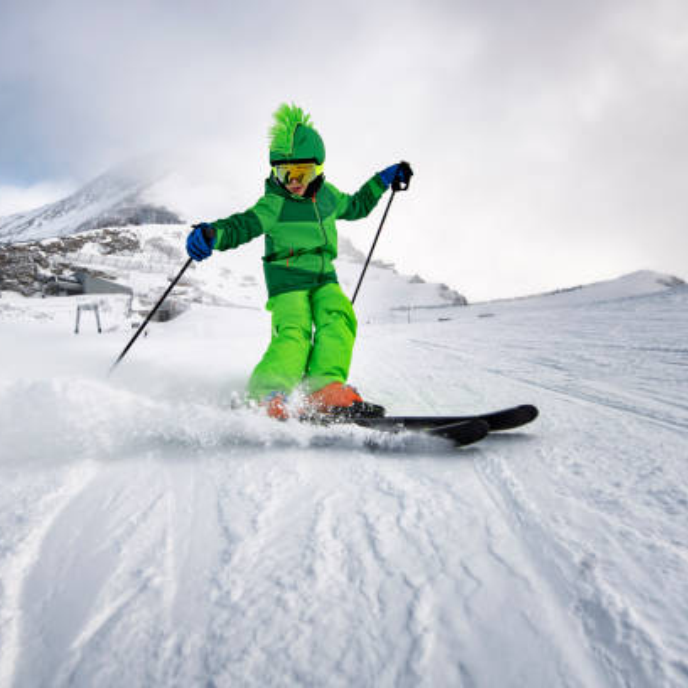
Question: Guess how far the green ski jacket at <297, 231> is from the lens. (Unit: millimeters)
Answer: 2052 millimeters

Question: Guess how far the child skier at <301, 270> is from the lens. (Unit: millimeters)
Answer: 2051 millimeters

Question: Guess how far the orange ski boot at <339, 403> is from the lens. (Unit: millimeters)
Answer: 1711 millimeters

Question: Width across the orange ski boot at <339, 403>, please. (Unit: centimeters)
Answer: 11.6 centimeters

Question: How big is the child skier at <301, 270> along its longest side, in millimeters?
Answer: 1247 millimeters

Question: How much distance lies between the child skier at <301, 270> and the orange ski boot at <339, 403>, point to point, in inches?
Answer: 25.1 inches

